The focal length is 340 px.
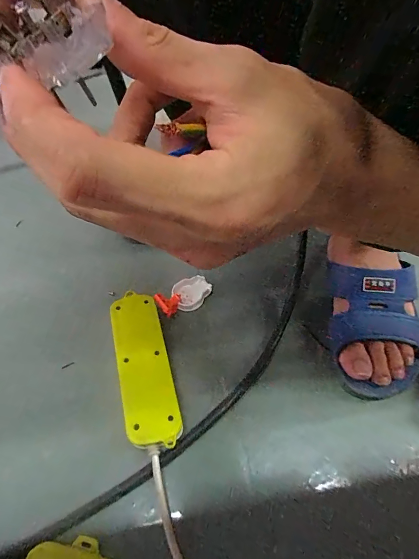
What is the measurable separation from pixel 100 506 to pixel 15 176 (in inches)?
20.06

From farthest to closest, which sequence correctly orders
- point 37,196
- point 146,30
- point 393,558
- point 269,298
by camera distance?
1. point 37,196
2. point 269,298
3. point 393,558
4. point 146,30

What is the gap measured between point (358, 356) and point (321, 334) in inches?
1.74

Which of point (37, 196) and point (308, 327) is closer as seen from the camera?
point (308, 327)

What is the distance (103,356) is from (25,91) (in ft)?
1.59

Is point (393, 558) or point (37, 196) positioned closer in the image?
point (393, 558)

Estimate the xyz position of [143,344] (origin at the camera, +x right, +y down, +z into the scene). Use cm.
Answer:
(-7.6, 7.4, 37.9)

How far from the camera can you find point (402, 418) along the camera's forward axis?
36.3 centimetres

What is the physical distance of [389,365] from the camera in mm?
371

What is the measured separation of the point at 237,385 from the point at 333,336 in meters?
0.12

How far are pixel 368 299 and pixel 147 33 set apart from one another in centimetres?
35.6

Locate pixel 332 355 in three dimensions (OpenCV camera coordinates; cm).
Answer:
(13.6, 8.5, 38.9)

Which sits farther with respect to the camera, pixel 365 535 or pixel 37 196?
pixel 37 196

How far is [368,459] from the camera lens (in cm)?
35.1

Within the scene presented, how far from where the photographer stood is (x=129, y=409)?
341mm

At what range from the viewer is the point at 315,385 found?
38.4 centimetres

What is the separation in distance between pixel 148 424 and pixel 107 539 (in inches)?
4.21

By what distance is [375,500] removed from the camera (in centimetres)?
33.6

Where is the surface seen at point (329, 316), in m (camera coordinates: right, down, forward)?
(0.138, 0.043, 0.405)

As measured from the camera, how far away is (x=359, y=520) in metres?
0.33

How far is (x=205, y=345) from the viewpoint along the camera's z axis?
415 mm

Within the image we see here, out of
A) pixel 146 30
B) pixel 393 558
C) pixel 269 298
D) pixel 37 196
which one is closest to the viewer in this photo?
pixel 146 30

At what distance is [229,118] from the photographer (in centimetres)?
11.5
